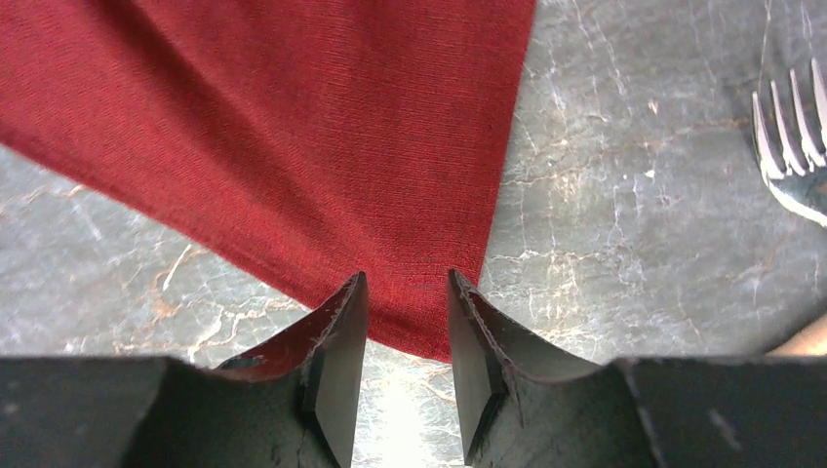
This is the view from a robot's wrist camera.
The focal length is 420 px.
In gripper-forward terms, how far away is the fork at (797, 177) from the tips in centimetres?
2.8 cm

Should you shift left or right to be lined up with the fork at (797, 177)?
Right

